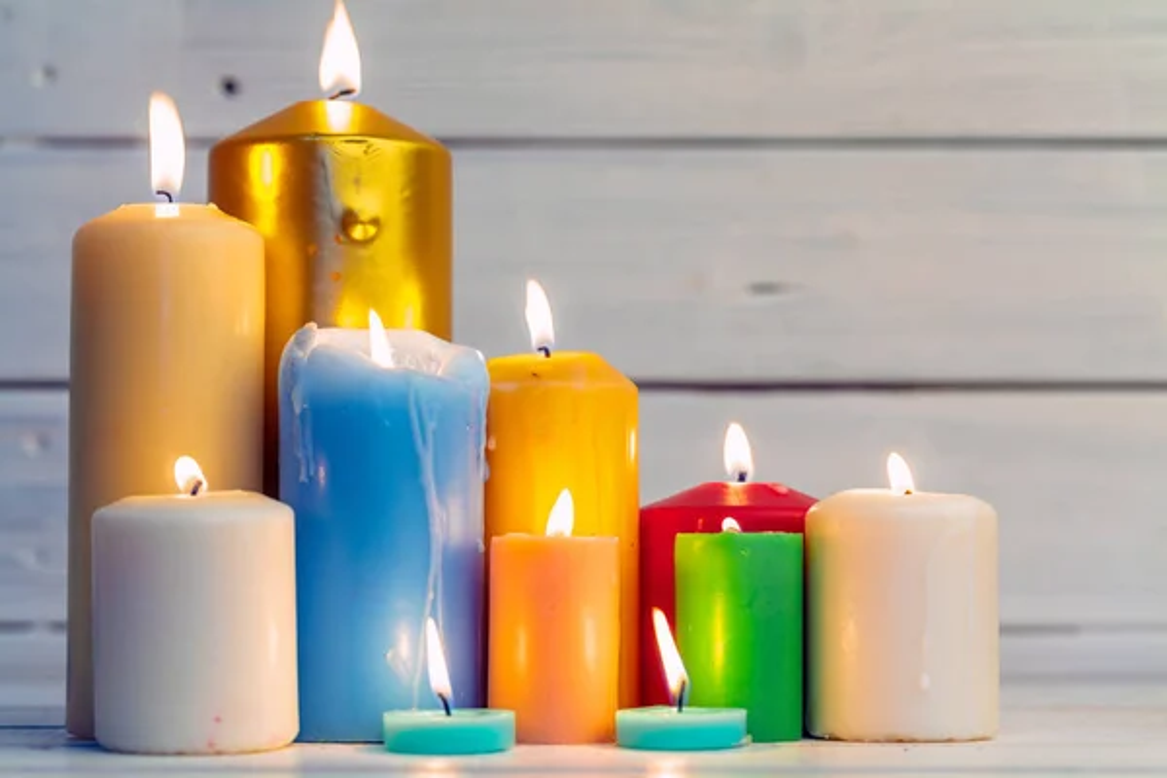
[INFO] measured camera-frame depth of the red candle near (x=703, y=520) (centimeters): 99
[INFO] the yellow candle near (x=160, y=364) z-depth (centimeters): 96
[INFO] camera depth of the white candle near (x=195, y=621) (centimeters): 91
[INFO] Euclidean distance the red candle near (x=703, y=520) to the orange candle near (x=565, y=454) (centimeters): 5
